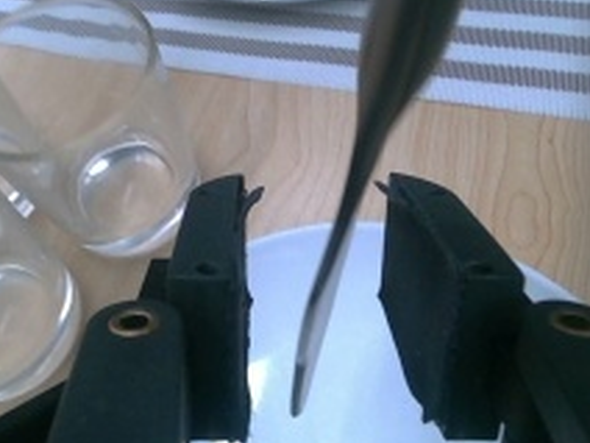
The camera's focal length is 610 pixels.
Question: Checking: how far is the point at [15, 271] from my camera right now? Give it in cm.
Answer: 19.0cm

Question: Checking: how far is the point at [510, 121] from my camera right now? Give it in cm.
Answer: 26.7cm

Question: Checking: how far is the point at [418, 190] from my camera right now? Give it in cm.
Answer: 10.1cm

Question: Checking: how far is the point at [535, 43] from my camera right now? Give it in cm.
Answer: 28.6cm

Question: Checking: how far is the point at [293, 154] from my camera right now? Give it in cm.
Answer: 26.9cm

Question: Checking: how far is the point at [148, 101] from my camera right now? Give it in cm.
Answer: 19.2cm

